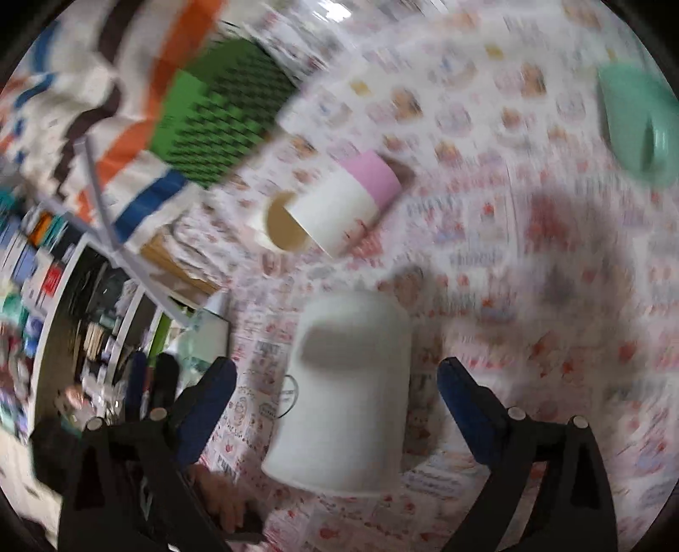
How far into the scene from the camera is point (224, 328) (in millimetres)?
376

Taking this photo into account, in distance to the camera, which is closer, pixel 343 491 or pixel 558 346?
pixel 343 491

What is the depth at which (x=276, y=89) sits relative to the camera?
0.254 meters

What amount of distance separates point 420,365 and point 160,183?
54.7cm

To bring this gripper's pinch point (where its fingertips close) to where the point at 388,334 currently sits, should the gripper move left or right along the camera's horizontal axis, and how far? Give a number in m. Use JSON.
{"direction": "right", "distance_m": 0.027}

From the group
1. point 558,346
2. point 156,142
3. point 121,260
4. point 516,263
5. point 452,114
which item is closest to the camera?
point 558,346

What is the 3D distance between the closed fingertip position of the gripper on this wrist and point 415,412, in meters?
0.076

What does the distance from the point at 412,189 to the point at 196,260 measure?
572mm

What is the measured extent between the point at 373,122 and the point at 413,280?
0.166 metres

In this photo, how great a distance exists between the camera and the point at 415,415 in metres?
0.156

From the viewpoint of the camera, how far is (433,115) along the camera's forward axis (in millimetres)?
202

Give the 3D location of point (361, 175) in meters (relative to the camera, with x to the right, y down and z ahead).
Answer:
(0.023, -0.109, 0.240)

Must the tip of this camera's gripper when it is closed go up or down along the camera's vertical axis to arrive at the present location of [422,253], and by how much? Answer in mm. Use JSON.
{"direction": "up", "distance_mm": 65}

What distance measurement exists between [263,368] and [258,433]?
0.078 meters

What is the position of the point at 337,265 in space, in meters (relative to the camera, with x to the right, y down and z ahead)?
(-0.001, -0.023, 0.290)

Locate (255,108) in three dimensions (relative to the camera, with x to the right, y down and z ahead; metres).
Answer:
(-0.092, -0.197, 0.230)

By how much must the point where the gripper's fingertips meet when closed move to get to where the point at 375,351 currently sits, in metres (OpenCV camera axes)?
(0.019, -0.002, 0.005)

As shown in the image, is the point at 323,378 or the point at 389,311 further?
the point at 389,311

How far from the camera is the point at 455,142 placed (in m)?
0.222

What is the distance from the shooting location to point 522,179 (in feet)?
0.590

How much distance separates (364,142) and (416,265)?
5.90 inches

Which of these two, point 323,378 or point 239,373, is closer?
point 323,378

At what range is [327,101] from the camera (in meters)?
0.214

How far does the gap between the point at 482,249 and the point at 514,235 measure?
31 millimetres

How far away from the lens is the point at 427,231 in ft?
0.752

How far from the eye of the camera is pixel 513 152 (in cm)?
19.8

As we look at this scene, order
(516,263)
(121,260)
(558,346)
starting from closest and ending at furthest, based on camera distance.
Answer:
(558,346), (516,263), (121,260)
